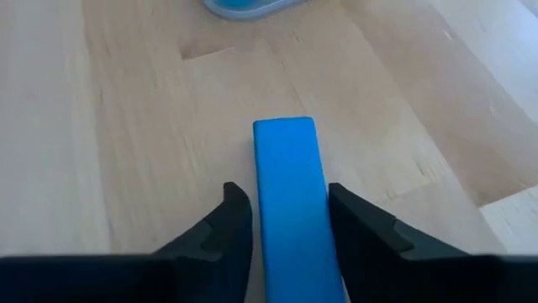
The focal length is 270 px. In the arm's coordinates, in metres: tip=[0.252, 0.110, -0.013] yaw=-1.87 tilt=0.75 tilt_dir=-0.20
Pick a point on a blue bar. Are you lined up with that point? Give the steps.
Blue bar: at (293, 202)
Going straight down, the gripper lands at: (295, 196)
Gap right in the image ≈ 0.000 m
Gap up in the image ≈ -0.005 m
Image right, in the arm's axes = (cos(yaw), sin(yaw)) = (cos(-1.87), sin(-1.87)) = (-0.295, -0.956)
Image up, in the arm's axes = (-sin(yaw), cos(yaw)) = (0.956, -0.295)
Move = gap right · image right + gap up · image up = 0.000 · (-0.295, -0.956) + (-0.005) · (0.956, -0.295) = (-0.005, 0.001) m
Target = tip + move = (0.252, 0.110) + (-0.005, 0.001) = (0.247, 0.111) m
Distance to move = √((-0.005)² + 0.001²) = 0.005 m
Lined up (within 0.02 m)? 0.005 < 0.02, so yes
